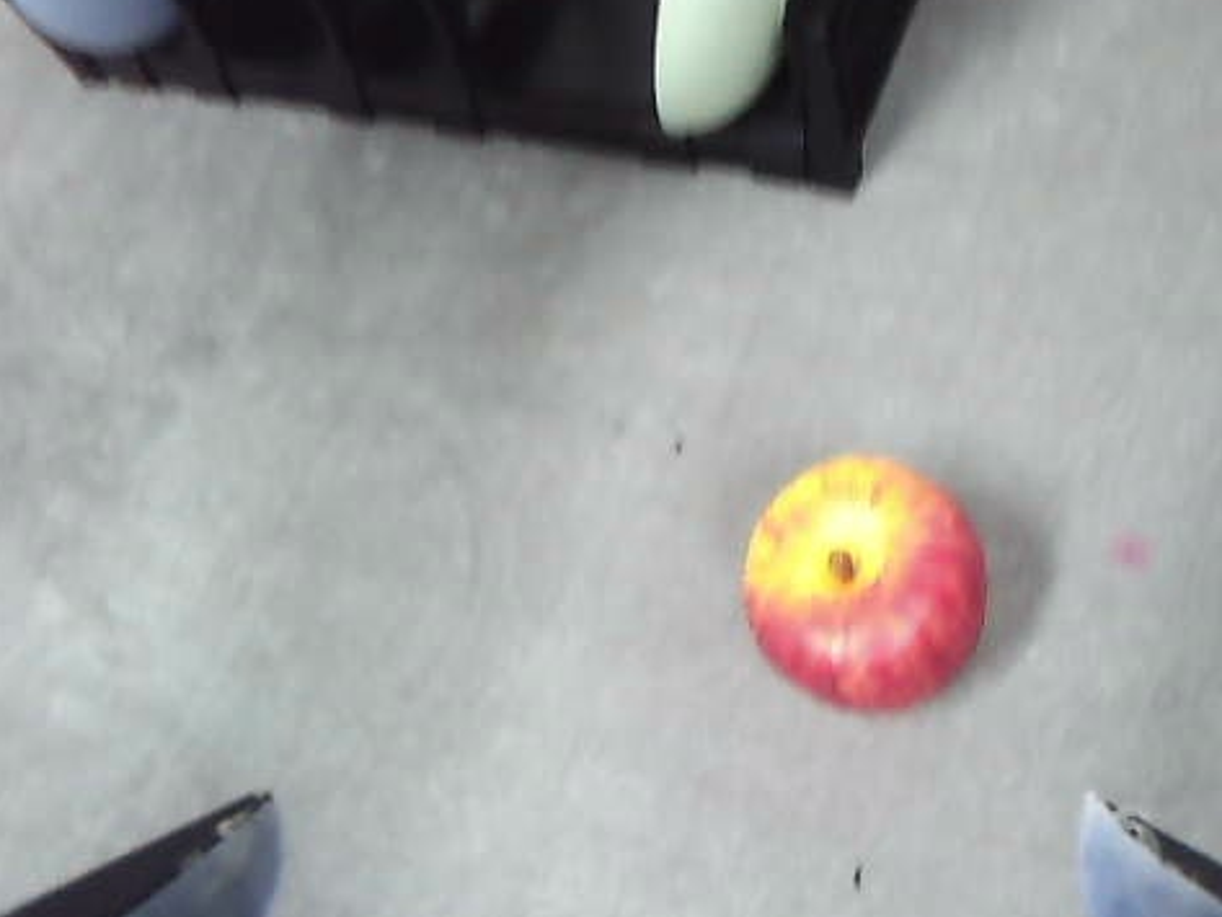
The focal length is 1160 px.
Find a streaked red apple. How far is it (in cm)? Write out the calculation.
Location: (869, 582)
Edges: (754, 527), (979, 639)
Size in pixels = sqrt((979 - 754)**2 + (639 - 527)**2) = 251 px
Actual size ~ 7.2 cm
Distance from the camera = focal length * actual size / size in pixels = 1160 * 7.2 / 251 = 33.3 cm
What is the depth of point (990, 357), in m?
0.406
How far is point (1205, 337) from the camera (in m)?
0.390
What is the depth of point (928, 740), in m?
0.364
